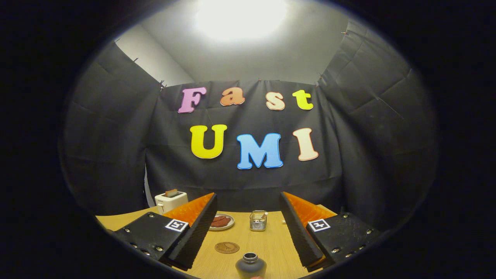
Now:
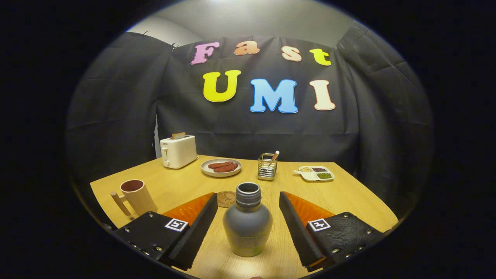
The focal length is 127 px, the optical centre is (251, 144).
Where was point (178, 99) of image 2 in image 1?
[167, 150]
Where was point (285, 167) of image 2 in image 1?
[275, 216]
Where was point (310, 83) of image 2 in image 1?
[294, 133]
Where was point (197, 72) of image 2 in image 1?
[184, 122]
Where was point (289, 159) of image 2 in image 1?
[278, 209]
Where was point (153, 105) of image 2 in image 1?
[142, 153]
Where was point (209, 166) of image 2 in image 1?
hidden
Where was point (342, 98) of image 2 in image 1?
[324, 142]
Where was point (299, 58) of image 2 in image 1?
[282, 105]
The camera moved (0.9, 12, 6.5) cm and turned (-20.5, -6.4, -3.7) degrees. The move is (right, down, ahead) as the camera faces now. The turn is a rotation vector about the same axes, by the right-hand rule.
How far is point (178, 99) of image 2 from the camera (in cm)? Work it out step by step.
Same point in image 1: (167, 150)
Lens distortion: too large to triangulate
Estimated depth ≈ 90.7 cm
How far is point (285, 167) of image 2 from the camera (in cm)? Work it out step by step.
Same point in image 1: (275, 216)
Lens distortion: too large to triangulate
Estimated depth ≈ 60.0 cm
